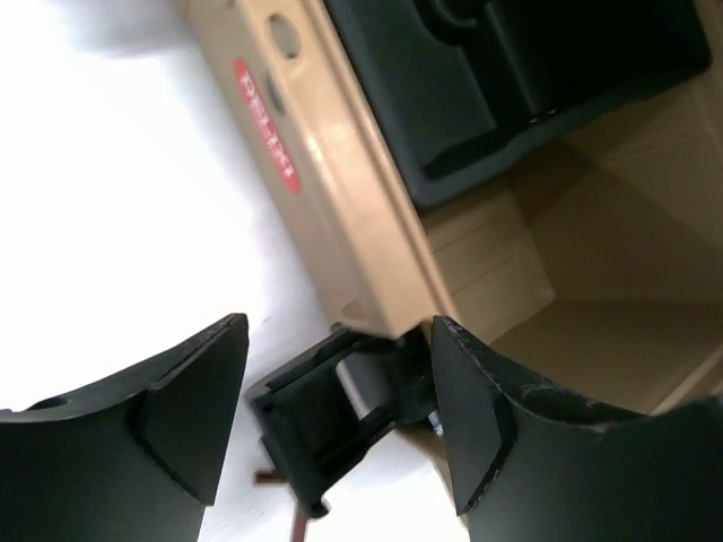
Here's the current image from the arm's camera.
Give me the range from the camera to point x=33, y=27.
26.1 centimetres
Give me the range from the camera to point x=202, y=177.
29.3 centimetres
Give me the range from the camera to point x=597, y=269.
31.6 centimetres
Give me the range from the camera to point x=118, y=344.
26.7 centimetres
Give me the range from the camera to point x=279, y=480.
29.5 centimetres
Give me the range from the camera to point x=257, y=281.
30.2 centimetres
